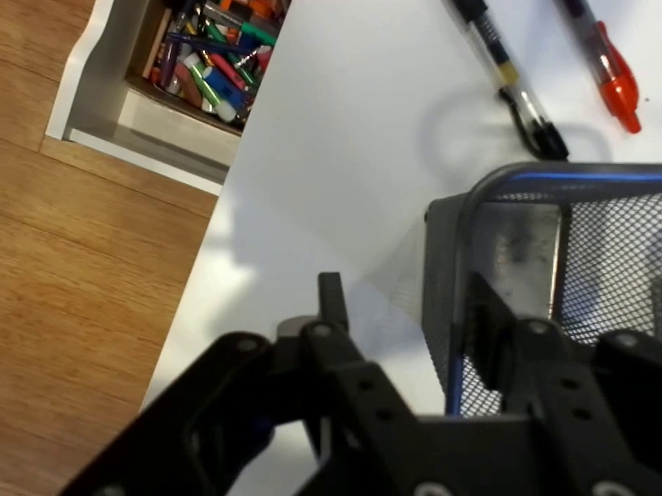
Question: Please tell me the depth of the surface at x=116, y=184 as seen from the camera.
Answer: 959mm.

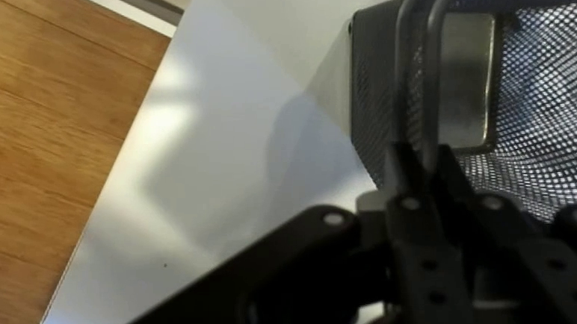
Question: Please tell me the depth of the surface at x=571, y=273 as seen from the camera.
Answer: 94mm.

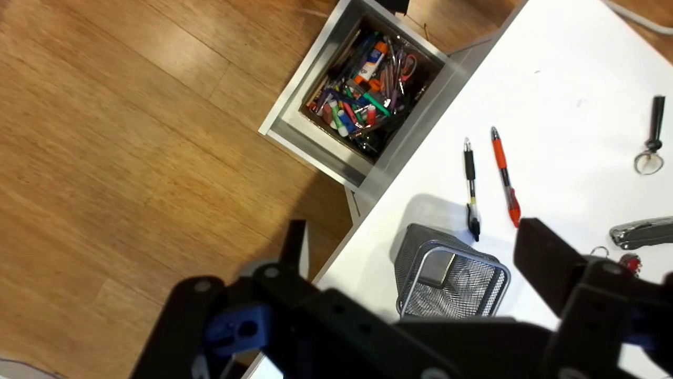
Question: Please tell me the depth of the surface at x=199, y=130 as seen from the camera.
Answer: 1212mm.

